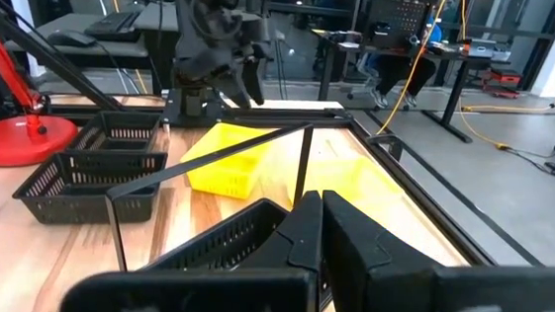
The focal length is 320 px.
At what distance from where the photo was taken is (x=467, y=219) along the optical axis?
2067 millimetres

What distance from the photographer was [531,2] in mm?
4294

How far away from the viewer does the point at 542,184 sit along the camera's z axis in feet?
8.46

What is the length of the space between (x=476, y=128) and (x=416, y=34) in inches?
68.16

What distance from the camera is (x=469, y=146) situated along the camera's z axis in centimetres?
311.2

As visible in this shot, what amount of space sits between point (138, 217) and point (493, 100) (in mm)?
5357

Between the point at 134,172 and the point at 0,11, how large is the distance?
1.158 feet

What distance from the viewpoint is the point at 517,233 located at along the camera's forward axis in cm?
199.6

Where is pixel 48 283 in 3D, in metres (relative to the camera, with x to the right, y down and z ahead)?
(-0.241, 0.135, 0.352)

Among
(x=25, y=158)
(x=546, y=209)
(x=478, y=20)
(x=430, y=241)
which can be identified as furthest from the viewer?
(x=478, y=20)

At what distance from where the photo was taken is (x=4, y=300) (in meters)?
0.33

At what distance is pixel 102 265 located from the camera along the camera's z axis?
1.242 feet

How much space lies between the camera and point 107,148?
23.29 inches

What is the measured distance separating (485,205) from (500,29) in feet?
11.71

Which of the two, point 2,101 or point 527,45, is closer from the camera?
point 2,101

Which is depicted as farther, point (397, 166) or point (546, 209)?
point (546, 209)

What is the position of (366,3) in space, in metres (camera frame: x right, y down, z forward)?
(0.664, -1.139, 2.337)

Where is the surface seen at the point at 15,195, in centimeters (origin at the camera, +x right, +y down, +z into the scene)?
(-30.2, 4.6, 38.4)

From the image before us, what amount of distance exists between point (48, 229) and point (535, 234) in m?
2.56

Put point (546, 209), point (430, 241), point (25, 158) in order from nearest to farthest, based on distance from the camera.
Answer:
point (430, 241) < point (25, 158) < point (546, 209)

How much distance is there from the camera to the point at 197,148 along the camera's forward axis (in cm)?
52.6

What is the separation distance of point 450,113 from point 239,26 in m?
3.50

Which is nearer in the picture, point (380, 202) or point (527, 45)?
point (380, 202)
